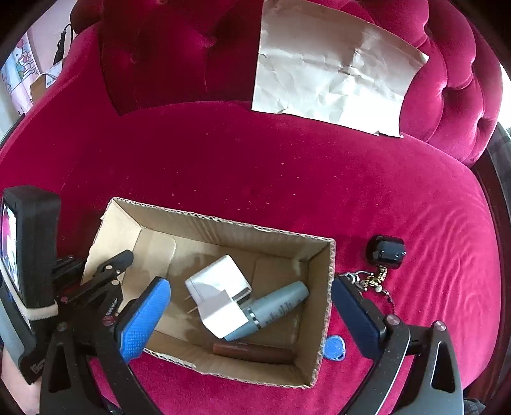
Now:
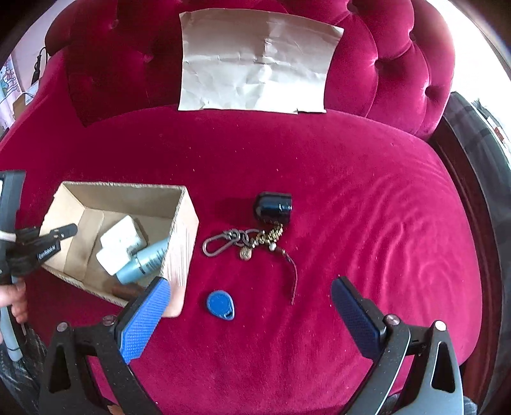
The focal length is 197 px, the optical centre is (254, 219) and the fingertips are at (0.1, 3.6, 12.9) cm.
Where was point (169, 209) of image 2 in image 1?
[287, 251]
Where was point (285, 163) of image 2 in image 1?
[381, 197]
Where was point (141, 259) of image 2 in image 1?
[258, 315]
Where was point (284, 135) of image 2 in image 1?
[376, 162]
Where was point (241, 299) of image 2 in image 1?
[351, 341]
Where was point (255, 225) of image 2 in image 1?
[364, 266]
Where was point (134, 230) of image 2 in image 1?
[242, 275]
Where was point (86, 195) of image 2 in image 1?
[148, 216]
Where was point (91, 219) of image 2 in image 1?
[153, 245]
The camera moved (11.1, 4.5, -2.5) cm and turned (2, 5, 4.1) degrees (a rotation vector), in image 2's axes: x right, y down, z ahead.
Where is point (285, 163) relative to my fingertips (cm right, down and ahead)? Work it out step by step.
Match in image 1: (381, 197)
Lens distortion: too large to triangulate
Estimated depth ≈ 27.6 cm
Right of the camera ≈ 4.4 cm
Down from the camera ≈ -8.1 cm
Offset = (right, down, depth) - fingertips = (4.4, -8.1, 27.6) - (0.1, 3.6, 12.9) = (4.3, -11.7, 14.7) cm
Between the fingers? no
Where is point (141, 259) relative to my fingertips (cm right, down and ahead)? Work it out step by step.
Match in image 1: (258, 315)
Lens distortion: too large to triangulate
Estimated depth ≈ 17.3 cm
Right of the camera ≈ -11.5 cm
Down from the camera ≈ 4.1 cm
Offset = (right, down, depth) - fingertips = (-11.5, 4.1, 17.3) - (0.1, 3.6, 12.9) = (-11.6, 0.5, 4.4) cm
Between the fingers? no
